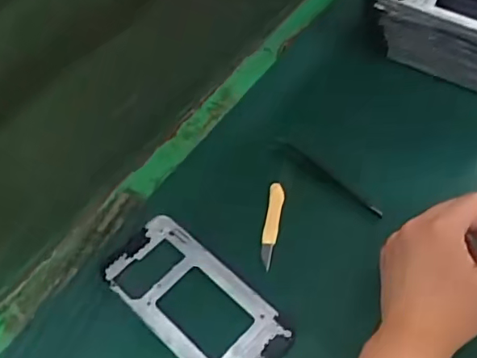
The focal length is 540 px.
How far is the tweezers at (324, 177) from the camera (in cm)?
48.5
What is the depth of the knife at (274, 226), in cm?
45.8
